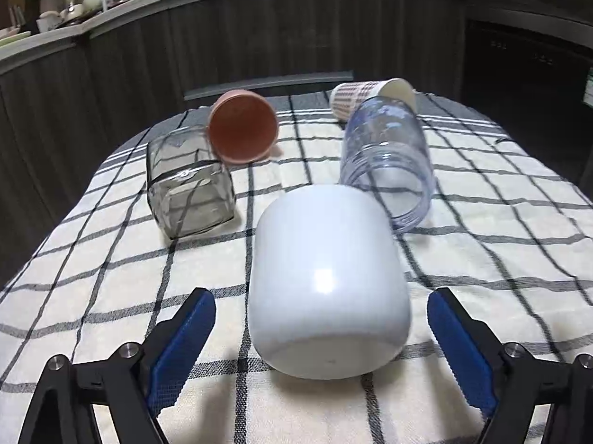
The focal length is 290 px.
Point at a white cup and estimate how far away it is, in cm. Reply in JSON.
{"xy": [328, 295], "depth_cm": 8.7}
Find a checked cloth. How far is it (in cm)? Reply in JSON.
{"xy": [533, 261], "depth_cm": 16.5}
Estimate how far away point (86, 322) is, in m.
0.135
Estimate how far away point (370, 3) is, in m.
0.754
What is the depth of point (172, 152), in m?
0.201
